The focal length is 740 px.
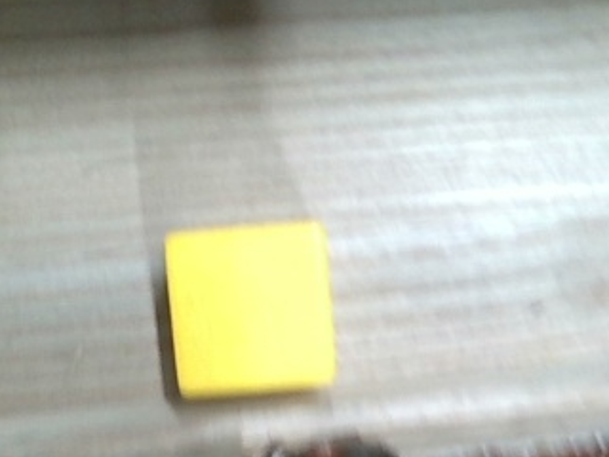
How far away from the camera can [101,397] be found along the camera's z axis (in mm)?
278

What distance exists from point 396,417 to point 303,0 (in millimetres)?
159

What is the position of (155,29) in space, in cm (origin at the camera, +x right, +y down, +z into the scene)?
(-5.6, -7.4, 28.7)

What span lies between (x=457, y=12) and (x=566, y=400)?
15.1 cm

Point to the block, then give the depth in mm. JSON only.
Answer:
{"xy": [248, 311], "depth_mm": 235}

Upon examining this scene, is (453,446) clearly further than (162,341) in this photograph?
No

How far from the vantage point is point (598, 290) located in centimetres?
28.8

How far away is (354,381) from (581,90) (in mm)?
143

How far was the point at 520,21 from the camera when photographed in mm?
292

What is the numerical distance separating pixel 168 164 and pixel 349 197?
7.0cm

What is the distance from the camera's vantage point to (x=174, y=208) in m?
0.28

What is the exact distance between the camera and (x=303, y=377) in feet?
0.77

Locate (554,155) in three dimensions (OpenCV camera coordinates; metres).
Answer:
(0.097, -0.028, 0.290)

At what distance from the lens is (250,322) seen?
0.23m

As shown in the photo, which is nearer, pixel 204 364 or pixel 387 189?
pixel 204 364

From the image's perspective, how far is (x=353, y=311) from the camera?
0.933ft

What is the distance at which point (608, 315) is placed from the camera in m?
0.29
